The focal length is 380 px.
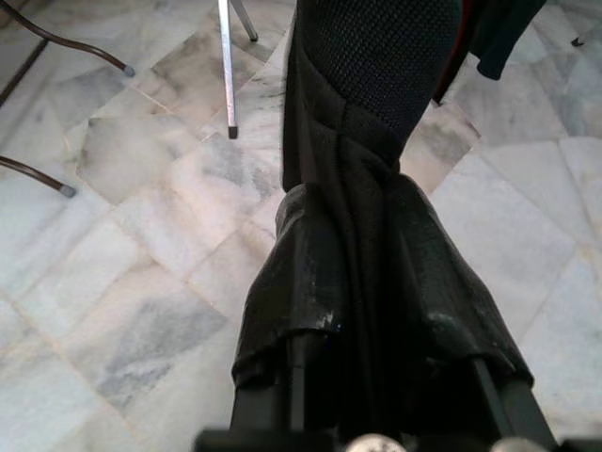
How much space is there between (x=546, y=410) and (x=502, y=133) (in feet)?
2.28

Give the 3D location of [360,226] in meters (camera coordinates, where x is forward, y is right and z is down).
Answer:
(0.067, 0.011, 0.000)

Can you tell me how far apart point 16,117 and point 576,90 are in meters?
1.66

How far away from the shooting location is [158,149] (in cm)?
103.6

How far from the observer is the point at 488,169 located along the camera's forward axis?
3.233 feet

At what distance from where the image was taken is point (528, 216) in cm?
91.5

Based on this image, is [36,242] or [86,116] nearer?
[36,242]

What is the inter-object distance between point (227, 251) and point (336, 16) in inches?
32.19

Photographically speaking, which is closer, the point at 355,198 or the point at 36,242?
the point at 355,198

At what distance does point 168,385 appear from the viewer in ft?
2.39

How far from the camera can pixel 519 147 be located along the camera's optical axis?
1025 millimetres

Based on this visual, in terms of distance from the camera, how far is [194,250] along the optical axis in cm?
87.5

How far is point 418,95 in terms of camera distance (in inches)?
3.37

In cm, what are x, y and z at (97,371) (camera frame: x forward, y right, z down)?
(74.4, -39.4, 28.7)

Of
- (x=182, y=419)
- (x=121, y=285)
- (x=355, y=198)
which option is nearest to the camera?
(x=355, y=198)

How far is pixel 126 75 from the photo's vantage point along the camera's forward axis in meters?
1.21
